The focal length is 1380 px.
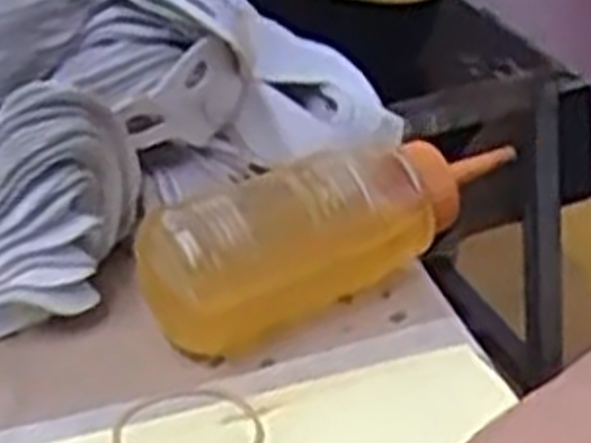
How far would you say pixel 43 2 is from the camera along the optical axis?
500mm

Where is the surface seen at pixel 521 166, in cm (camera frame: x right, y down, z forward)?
(20.7, -5.0, 126.3)

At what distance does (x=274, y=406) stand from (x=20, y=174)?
0.384 ft

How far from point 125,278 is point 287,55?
115mm

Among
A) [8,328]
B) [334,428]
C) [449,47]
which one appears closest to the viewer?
[334,428]

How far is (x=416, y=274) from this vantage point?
0.49 metres

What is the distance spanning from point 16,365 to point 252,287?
8.8 cm

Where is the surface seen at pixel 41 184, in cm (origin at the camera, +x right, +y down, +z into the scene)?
(-8.7, -1.3, 47.2)

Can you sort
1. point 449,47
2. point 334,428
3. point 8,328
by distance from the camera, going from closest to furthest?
point 334,428 → point 8,328 → point 449,47

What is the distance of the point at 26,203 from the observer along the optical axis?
473 mm

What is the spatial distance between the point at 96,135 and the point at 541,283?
0.95m

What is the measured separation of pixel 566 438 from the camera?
19.5 cm

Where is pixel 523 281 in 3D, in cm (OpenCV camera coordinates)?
(22.2, 5.9, 135.1)

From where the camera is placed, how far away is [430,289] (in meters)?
0.49

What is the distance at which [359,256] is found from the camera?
47.8 cm

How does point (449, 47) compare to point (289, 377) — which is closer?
point (289, 377)

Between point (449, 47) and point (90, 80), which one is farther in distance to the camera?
point (449, 47)

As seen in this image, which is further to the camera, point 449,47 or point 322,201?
point 449,47

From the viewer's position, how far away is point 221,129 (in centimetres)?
53.7

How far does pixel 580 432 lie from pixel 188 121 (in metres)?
0.34

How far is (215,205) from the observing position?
18.45 inches

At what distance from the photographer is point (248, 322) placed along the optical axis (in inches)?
18.47
